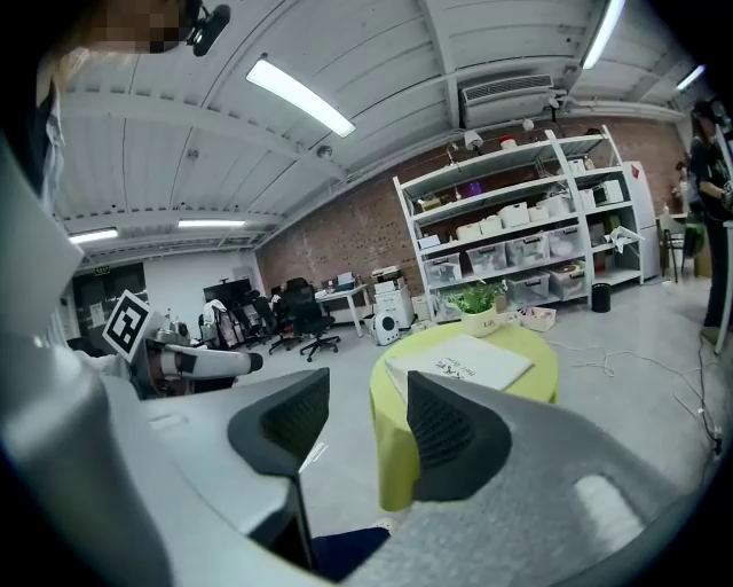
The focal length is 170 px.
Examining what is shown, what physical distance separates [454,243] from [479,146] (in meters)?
1.24

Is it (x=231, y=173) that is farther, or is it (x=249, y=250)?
(x=249, y=250)

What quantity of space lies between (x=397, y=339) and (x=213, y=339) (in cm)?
275.8

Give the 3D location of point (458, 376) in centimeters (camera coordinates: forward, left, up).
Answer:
(34.2, -21.3, -20.8)

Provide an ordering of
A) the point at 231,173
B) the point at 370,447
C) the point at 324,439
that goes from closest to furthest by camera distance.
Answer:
the point at 370,447 < the point at 324,439 < the point at 231,173

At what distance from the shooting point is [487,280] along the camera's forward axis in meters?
2.08

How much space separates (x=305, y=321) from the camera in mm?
2445

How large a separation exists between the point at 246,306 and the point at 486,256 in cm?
514.7

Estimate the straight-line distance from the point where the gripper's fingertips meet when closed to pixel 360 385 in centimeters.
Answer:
156.5

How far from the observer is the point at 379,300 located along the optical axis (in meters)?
2.46

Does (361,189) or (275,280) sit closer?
(361,189)

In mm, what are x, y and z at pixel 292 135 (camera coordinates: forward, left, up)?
(1687, 919, 1895)

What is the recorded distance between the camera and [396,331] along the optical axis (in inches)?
85.00

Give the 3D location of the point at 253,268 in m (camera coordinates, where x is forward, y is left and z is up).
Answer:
(4.629, 3.322, 0.504)

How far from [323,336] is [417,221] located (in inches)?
97.99

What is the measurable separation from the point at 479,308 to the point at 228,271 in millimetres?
5375

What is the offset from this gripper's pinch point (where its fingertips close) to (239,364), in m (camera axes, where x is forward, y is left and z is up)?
(0.048, 0.128, -0.032)

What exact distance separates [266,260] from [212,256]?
1472 mm

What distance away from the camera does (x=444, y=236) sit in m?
2.23

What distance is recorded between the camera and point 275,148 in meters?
1.61

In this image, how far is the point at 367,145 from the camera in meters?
2.25

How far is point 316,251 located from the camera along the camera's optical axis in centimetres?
351.3

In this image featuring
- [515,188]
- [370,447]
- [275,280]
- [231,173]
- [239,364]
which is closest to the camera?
[239,364]

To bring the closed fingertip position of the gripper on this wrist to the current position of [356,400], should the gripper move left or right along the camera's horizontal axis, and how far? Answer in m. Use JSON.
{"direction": "left", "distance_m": 0.062}

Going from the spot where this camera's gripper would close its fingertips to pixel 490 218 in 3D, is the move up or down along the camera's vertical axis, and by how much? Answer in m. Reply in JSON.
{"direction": "up", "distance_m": 0.800}

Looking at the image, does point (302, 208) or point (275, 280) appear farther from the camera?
point (275, 280)

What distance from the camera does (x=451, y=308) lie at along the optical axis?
1.83m
